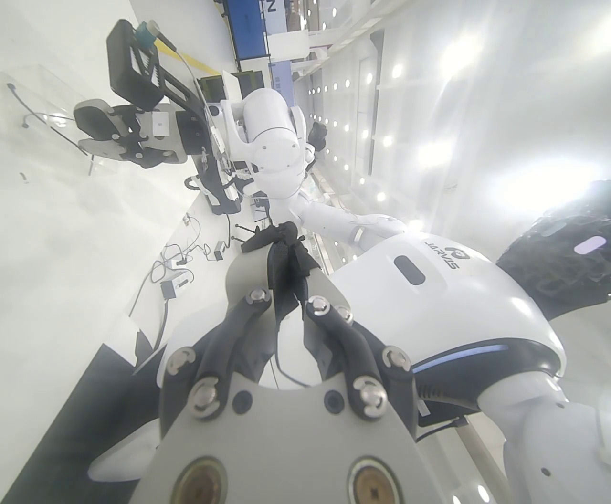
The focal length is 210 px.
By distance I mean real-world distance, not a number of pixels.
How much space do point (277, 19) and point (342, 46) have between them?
5.968ft

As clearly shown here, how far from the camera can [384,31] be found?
4.706 meters

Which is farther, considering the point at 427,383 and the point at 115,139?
the point at 427,383

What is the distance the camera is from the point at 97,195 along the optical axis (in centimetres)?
33.4

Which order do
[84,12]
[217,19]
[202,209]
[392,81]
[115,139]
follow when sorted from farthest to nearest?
[392,81] → [217,19] → [202,209] → [84,12] → [115,139]

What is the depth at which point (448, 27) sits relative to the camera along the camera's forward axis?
3.638 metres

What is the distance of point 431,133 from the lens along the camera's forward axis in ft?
13.799

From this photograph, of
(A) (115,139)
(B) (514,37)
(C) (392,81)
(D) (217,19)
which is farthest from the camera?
(C) (392,81)

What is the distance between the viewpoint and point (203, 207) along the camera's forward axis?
2.367 m

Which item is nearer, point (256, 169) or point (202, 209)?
point (256, 169)

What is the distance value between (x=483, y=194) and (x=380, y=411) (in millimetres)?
4892

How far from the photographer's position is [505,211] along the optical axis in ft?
11.147

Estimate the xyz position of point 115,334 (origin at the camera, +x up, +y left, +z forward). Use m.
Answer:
(-0.266, 0.564, 0.674)

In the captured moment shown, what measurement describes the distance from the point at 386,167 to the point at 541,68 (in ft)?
8.849

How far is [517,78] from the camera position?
303.9 centimetres

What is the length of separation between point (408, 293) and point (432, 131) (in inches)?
204.28

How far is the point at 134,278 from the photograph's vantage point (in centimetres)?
38.6

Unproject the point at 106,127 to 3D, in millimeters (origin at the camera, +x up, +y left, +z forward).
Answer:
(155, 236, 269)

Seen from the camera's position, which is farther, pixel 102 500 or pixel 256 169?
pixel 102 500

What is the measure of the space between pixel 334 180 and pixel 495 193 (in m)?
3.950

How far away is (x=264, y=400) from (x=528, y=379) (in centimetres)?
37.5

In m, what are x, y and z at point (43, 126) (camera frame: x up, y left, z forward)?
(0.158, 0.321, 0.273)

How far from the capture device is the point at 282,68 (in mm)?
5187
